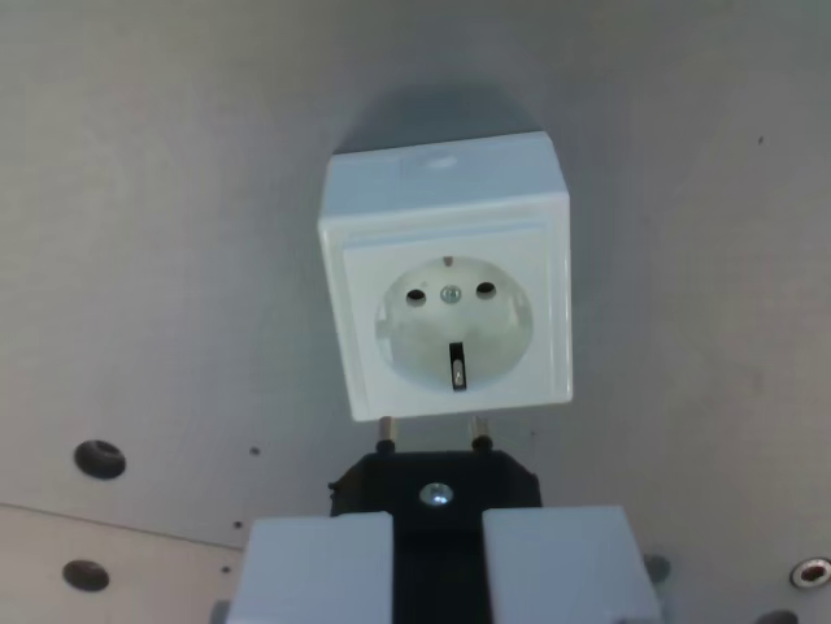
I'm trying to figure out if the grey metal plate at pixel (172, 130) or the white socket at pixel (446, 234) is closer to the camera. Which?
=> The white socket.
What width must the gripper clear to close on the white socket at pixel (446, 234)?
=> Roughly 0.059 m.
